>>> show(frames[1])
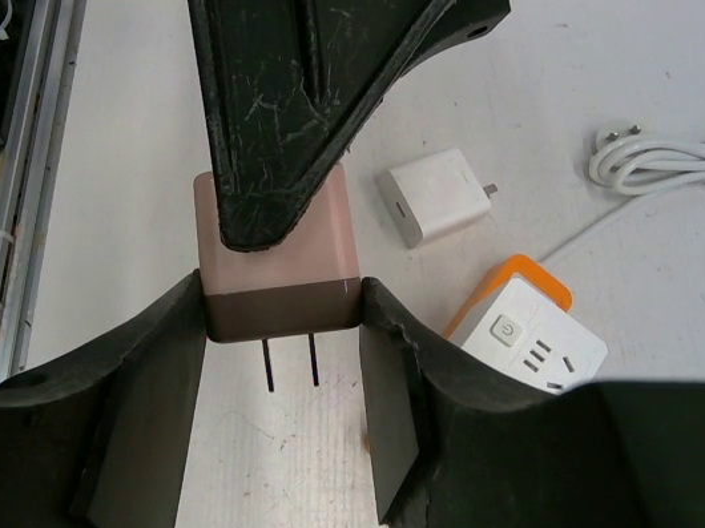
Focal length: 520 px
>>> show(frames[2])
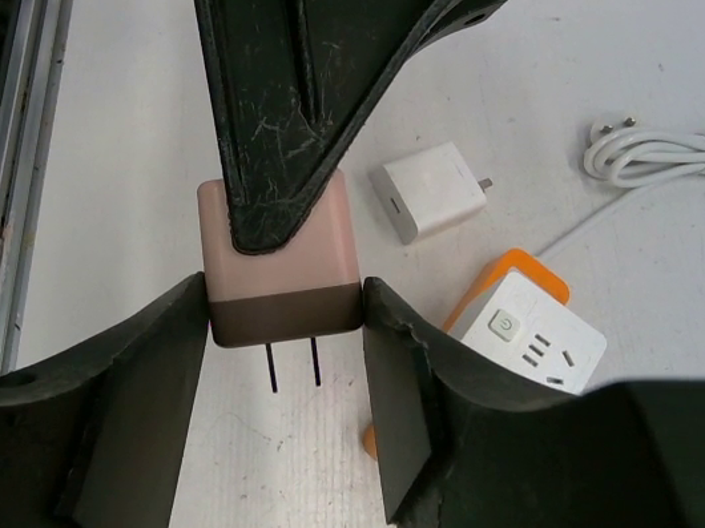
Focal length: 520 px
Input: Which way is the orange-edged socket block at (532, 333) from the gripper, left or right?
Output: right
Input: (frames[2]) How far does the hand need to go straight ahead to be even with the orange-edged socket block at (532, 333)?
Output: 4.1 cm
